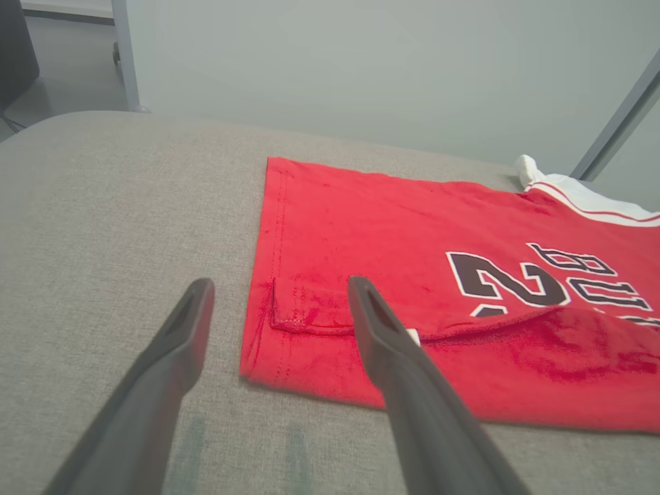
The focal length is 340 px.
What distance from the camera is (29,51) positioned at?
1251mm

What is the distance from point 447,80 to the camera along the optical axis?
678 millimetres

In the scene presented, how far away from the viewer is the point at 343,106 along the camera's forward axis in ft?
2.320

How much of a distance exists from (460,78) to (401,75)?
0.111 meters

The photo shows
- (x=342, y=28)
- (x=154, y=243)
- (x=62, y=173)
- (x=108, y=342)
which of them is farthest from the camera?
(x=342, y=28)

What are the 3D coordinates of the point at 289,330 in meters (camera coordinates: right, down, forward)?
(-0.023, 0.046, 0.184)

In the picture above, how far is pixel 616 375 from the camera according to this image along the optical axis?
214 mm

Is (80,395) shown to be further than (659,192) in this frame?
No

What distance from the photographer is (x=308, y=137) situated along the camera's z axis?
416 millimetres

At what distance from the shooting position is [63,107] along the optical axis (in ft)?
4.017

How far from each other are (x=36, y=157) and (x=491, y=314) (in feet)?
1.337

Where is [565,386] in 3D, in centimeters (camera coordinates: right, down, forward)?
(13.5, 8.0, 20.2)

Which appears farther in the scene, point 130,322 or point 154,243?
point 154,243

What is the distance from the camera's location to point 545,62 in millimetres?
661

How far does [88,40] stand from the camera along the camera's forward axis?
1912mm

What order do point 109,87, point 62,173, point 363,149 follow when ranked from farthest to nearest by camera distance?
point 109,87, point 363,149, point 62,173

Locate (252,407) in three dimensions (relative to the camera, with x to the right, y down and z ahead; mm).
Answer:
(-38, 79, 159)

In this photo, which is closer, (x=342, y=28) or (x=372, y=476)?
(x=372, y=476)

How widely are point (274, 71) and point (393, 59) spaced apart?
8.84 inches

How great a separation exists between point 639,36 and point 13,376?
0.956 m

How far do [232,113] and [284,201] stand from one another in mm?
525

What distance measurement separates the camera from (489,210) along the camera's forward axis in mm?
328

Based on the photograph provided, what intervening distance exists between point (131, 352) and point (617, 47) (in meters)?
0.883
